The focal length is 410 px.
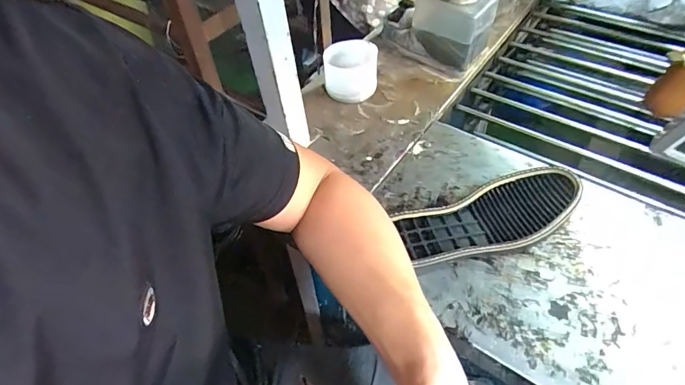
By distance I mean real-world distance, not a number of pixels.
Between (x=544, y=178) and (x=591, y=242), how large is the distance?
10.0 centimetres

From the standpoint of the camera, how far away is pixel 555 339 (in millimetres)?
437

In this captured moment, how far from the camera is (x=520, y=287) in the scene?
475 millimetres

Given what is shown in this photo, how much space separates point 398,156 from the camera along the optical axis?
0.625 metres

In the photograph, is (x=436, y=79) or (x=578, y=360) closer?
(x=578, y=360)

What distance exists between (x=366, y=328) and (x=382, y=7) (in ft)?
3.389

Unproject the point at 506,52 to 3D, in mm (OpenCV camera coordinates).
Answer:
(376, -321, 941)

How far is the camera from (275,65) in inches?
20.12

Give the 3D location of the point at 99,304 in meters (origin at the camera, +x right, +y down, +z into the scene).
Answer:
(-0.142, 0.065, 0.241)

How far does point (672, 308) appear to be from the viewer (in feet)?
1.483

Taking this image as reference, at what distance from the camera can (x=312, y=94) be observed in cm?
71.0

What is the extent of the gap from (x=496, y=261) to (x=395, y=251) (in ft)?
0.611

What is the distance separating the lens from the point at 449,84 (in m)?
0.739

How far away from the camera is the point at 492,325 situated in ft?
1.472

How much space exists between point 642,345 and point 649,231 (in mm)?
167

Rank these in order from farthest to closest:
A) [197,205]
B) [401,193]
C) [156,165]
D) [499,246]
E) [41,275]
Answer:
[401,193], [499,246], [197,205], [156,165], [41,275]

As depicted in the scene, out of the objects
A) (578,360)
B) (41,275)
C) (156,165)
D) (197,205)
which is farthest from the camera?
(578,360)

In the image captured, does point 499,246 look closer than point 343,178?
No

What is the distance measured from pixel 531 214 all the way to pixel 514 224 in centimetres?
2.7

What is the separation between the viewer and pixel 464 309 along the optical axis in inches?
18.22

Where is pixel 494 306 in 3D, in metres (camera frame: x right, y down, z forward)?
(0.170, 0.128, 0.460)

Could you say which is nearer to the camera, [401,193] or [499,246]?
[499,246]

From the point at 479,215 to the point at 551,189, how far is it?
0.104 meters
